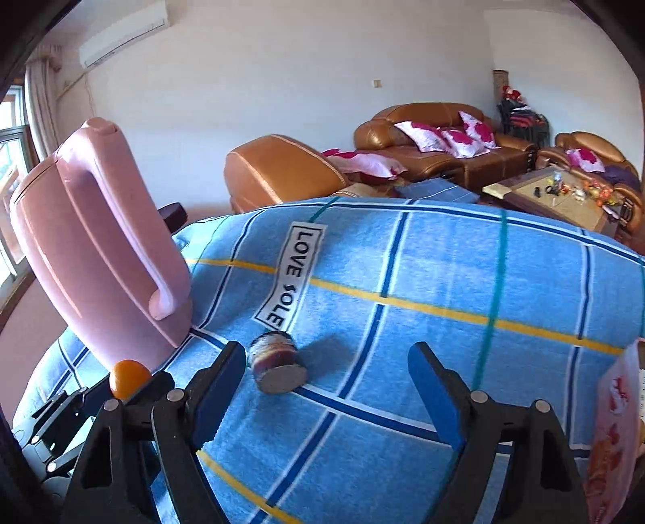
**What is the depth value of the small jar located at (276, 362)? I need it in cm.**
13.5 centimetres

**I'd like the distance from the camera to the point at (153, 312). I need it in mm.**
172 millimetres

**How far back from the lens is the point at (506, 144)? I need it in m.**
2.006 metres

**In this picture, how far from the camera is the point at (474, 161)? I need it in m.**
1.589 metres

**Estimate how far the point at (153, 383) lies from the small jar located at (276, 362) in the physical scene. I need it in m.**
0.082 metres

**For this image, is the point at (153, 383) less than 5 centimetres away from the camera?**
no

